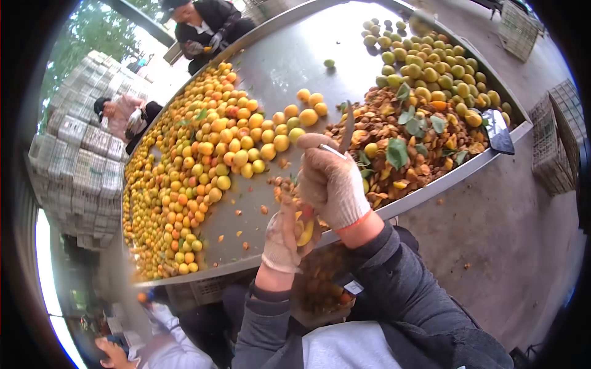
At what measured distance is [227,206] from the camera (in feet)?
1.843

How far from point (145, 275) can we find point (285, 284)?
1.036 m

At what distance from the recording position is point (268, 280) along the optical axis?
26.5 centimetres

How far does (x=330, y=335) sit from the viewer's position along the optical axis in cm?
25.7

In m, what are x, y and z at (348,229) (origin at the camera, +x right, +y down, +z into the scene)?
(0.060, 0.058, 0.244)

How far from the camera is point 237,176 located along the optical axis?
554 millimetres

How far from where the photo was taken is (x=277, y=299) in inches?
10.87

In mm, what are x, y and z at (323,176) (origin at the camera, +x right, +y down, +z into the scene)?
(23, -12, 228)

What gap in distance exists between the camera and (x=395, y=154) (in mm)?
333

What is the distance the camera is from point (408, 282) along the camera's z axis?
0.226 m

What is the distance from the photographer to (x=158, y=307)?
0.506 meters

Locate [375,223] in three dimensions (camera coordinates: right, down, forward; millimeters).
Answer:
(96, 50, 240)

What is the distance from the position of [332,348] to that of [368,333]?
0.229ft

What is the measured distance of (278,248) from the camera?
26.0 cm
